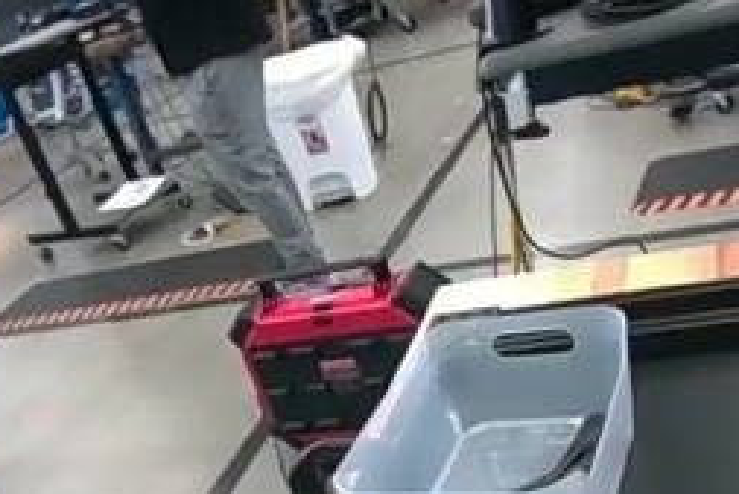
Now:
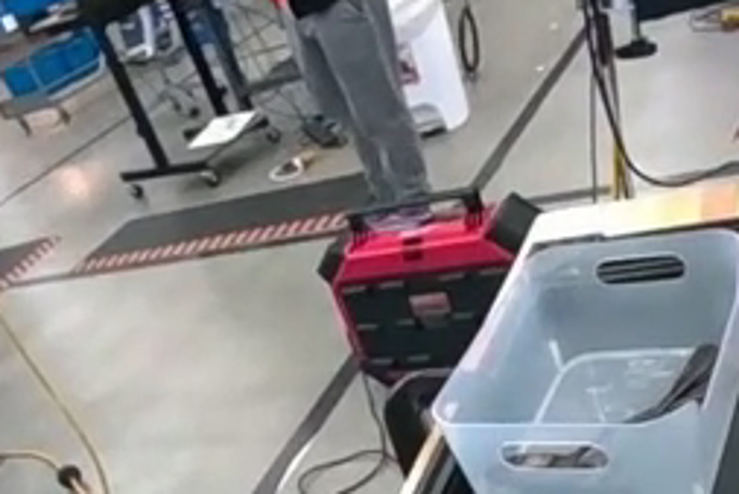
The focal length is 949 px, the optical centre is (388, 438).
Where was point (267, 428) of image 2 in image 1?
[176, 493]
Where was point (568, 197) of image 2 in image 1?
[471, 265]
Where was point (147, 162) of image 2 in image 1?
[56, 225]
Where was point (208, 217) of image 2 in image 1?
[118, 281]
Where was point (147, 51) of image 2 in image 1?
[57, 115]
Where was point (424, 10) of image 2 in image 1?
[333, 82]
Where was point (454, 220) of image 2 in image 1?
[362, 287]
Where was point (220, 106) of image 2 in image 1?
[131, 171]
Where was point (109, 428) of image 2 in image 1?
out of view
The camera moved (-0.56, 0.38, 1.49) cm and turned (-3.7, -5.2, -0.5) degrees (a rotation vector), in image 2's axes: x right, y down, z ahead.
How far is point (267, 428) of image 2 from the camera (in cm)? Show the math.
In image 1: (176, 493)
Lens distortion: small
Without the rotation = (176, 493) rotated by (3.7, 5.2, 0.5) degrees = (265, 430)
Shift in x = 265 − 267 = -2 px, too small to triangulate
Depth ≈ 239.3 cm
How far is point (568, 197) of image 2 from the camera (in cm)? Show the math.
In image 1: (471, 265)
Lens distortion: small
Without the rotation = (471, 265) rotated by (3.7, 5.2, 0.5) degrees = (562, 199)
Shift in x = 562 − 568 = -6 px, too small to triangulate
Depth ≈ 293.5 cm
